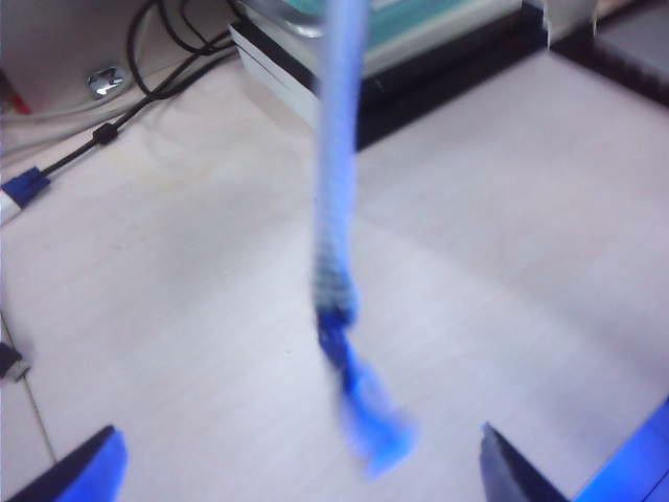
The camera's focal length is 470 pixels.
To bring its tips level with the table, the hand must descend 22.1 centimeters.
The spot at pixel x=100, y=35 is 6.3 centimeters above the table.
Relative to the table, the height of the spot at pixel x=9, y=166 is 0.0 centimeters.
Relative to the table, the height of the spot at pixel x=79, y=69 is 3.7 centimeters.
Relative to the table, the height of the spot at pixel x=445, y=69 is 3.2 centimeters.
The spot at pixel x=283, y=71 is 4.6 centimeters above the table.
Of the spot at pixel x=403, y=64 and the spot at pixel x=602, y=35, the spot at pixel x=403, y=64 is higher.
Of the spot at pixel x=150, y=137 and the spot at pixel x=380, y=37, the spot at pixel x=380, y=37 is higher.
